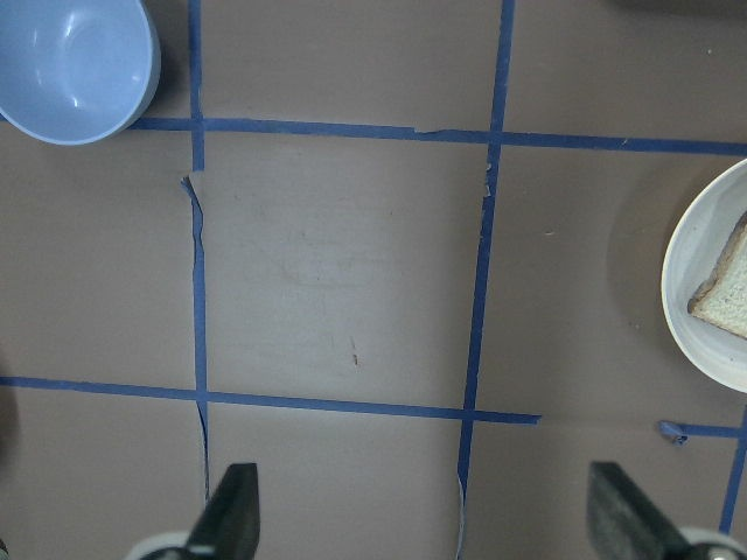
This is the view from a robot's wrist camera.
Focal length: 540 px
1. Picture the camera frozen in place: which way must the bread seen at (719, 300) move to reach the horizontal centre of the image?
Left
2. Without touching the camera, which way should the plate seen at (717, 350) be moved sideways so that it's centred horizontally in the frame?
Left
3. Would a 12 cm forward shift leave the gripper's fingertips short of the plate seen at (717, 350)? Return a boolean.
True
4. Hey, if I nudge the gripper 12 cm forward, are the fingertips going to end up past the bread seen at (719, 300)? Return a boolean.
False
